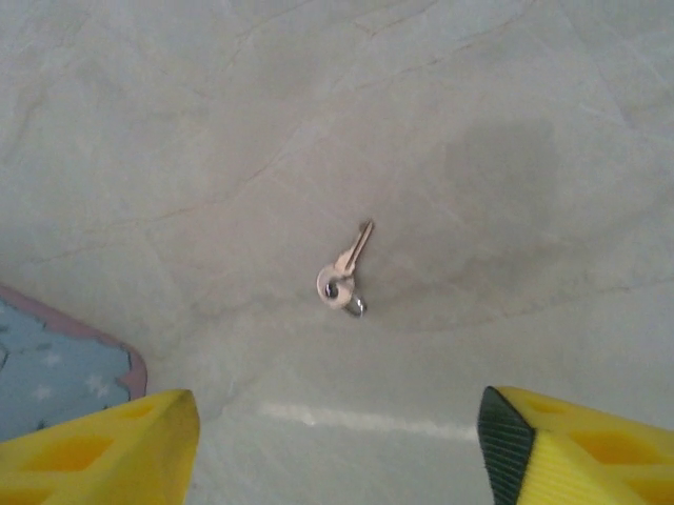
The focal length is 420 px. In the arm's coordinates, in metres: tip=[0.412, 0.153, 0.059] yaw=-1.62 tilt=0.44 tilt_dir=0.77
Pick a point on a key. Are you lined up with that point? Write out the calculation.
Key: at (344, 265)
Going straight down, the gripper lands at: (382, 340)
Gap right in the image: about -0.012 m
Gap up in the image: about 0.024 m
Image right, in the arm's axes = (cos(yaw), sin(yaw)) = (cos(-1.62), sin(-1.62)) = (-0.049, -0.999)
Image up, in the arm's axes = (-sin(yaw), cos(yaw)) = (0.999, -0.049)
Move = gap right * image right + gap up * image up = -0.012 * (-0.049, -0.999) + 0.024 * (0.999, -0.049) = (0.025, 0.011) m
New position = tip + move = (0.412, 0.153) + (0.025, 0.011) = (0.437, 0.164) m
Length of the move = sqrt(0.025^2 + 0.011^2) = 0.027 m
Lined up (within 0.02 m)? 0.027 >= 0.02, so no
